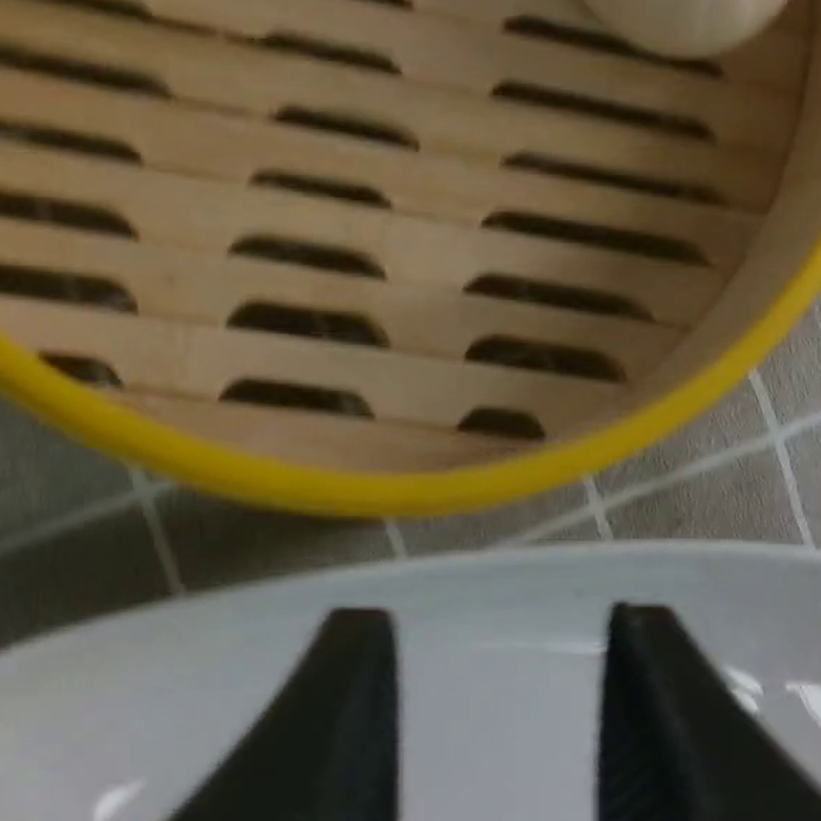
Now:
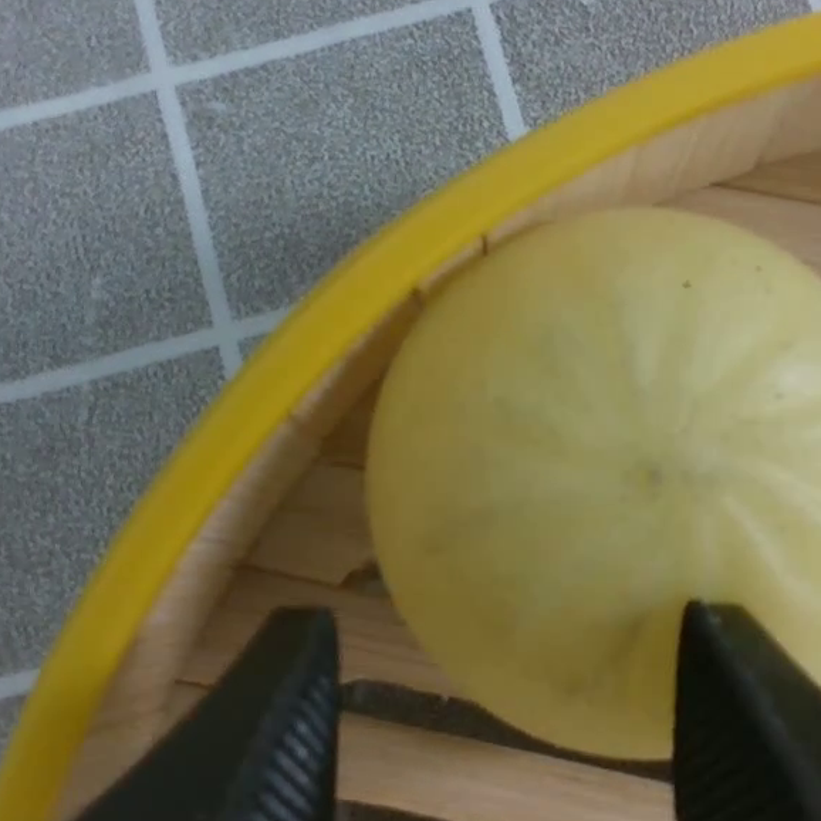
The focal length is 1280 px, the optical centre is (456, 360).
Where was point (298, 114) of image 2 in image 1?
out of view
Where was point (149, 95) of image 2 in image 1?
out of view
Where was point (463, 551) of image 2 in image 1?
out of view
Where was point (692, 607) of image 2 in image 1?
on the gripper
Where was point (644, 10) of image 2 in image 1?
out of view
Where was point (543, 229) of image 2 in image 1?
out of view
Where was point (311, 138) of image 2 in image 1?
out of view
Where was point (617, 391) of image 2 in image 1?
out of view
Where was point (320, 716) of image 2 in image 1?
on the gripper
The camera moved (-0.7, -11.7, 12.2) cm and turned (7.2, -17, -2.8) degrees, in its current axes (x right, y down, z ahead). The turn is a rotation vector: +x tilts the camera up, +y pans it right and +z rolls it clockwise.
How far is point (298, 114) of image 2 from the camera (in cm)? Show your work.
Match in image 1: out of view, so can't triangulate
Estimated depth: about 19.5 cm
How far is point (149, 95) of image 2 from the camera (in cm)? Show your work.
Match in image 1: out of view, so can't triangulate
Estimated depth: about 19.6 cm
